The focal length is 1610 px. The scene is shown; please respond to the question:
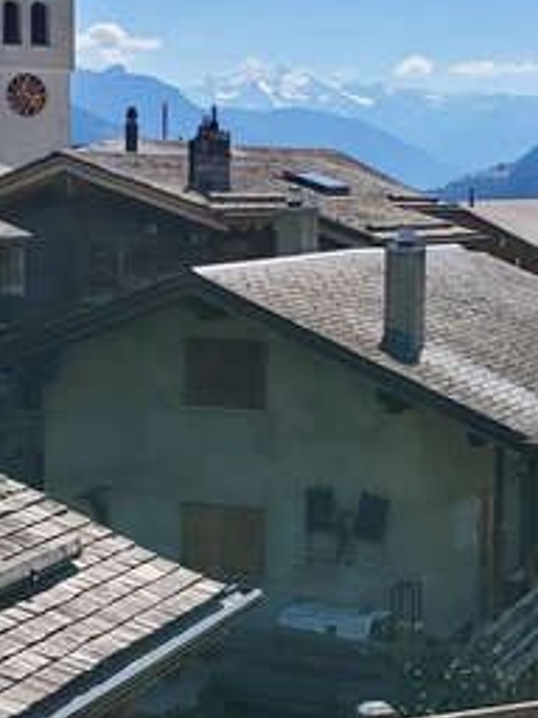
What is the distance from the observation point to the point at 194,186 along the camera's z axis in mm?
35868

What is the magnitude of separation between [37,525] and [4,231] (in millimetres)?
24267

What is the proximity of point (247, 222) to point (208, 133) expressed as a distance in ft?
9.09

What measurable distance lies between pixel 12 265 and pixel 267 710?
53.6ft

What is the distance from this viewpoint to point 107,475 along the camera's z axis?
76.1ft

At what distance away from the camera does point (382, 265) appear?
86.1 ft

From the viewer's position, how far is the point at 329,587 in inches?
853

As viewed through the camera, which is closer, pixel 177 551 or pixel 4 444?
pixel 177 551

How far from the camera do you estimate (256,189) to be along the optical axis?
38641mm

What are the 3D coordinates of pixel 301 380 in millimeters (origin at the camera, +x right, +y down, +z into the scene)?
(438, 284, 21878)

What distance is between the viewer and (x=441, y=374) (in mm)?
21169

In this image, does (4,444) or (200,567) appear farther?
(4,444)

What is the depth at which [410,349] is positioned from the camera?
71.2 ft

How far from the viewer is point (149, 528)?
75.0ft

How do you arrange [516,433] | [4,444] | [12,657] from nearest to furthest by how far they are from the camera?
[12,657]
[516,433]
[4,444]

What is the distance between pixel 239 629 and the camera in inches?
850

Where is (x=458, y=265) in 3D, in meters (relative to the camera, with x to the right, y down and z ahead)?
(3.36, -1.67, 28.53)

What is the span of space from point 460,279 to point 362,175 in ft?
69.6

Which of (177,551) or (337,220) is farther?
(337,220)

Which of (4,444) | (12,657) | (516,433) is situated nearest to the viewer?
(12,657)

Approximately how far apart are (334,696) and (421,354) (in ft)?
15.3

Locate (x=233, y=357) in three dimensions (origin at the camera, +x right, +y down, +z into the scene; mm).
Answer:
(-486, -22, 22324)

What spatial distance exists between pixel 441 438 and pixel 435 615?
2354 millimetres
